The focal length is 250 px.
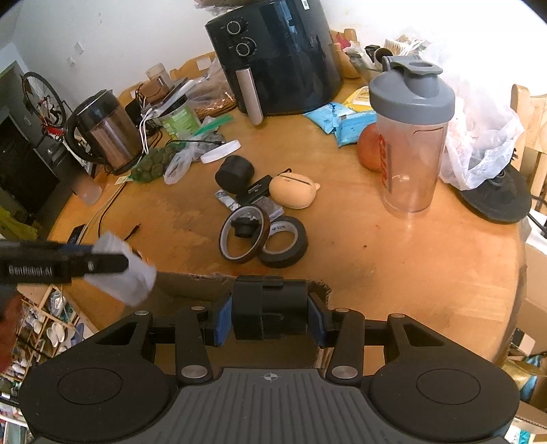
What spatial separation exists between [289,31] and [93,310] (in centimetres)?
66.9

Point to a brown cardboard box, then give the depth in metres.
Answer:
(191, 290), 0.299 metres

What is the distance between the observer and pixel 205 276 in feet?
0.859

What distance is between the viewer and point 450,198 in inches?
11.88

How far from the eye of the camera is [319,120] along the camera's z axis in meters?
0.482

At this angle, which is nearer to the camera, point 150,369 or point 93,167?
point 150,369

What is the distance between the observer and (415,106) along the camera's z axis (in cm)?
17.5

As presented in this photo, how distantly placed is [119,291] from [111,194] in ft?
1.862

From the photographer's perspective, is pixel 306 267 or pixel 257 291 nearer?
pixel 257 291

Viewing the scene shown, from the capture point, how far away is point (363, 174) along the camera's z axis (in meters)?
0.379

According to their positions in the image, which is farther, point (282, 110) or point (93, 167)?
point (93, 167)

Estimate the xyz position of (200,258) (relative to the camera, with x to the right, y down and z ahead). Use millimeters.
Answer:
(-107, 31, 382)

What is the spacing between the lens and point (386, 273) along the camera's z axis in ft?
0.911

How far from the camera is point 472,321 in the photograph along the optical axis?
8.13 inches

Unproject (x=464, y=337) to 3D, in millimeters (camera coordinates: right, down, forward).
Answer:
(209, 107, 202)

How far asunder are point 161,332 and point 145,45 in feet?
4.516

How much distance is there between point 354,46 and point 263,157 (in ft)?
0.985

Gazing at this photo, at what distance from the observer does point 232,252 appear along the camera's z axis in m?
0.369
